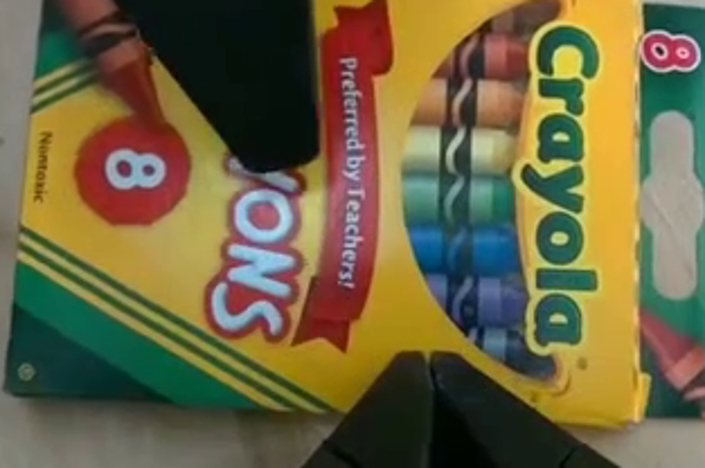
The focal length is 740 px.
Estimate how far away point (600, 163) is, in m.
0.11
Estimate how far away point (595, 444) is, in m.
0.12
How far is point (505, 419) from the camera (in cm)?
8.4
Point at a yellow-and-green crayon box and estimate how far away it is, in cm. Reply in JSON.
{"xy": [226, 286], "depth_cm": 11.2}
